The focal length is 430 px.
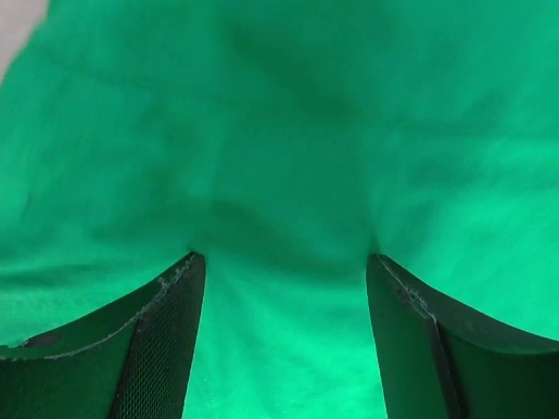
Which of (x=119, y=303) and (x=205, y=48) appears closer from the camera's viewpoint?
(x=119, y=303)

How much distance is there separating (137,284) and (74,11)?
0.089 m

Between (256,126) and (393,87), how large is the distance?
43 mm

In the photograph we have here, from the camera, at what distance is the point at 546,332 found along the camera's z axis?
0.540ft

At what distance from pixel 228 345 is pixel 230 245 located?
4.6 centimetres

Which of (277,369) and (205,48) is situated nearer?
(205,48)

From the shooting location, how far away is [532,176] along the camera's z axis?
0.136 metres

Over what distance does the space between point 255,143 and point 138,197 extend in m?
0.043

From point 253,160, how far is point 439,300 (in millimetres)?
70

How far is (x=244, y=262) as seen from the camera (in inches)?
5.97

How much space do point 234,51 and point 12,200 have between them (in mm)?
87

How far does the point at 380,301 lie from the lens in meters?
0.126

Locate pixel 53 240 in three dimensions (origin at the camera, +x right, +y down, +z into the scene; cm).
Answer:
(-7.6, 1.0, 14.7)

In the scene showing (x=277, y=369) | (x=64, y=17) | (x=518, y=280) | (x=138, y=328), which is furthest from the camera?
(x=277, y=369)

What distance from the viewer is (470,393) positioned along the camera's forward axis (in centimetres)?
6.5

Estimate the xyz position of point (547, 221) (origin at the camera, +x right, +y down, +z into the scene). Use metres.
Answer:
(0.094, 0.004, 0.144)

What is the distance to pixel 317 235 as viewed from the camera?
0.147m

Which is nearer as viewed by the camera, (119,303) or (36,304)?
(119,303)

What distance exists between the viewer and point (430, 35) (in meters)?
0.118

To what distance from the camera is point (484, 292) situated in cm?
15.6

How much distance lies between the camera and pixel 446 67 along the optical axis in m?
0.122

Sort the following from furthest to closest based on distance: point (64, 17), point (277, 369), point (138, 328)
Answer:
1. point (277, 369)
2. point (64, 17)
3. point (138, 328)

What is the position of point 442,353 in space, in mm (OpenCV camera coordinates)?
(30, 27, 77)
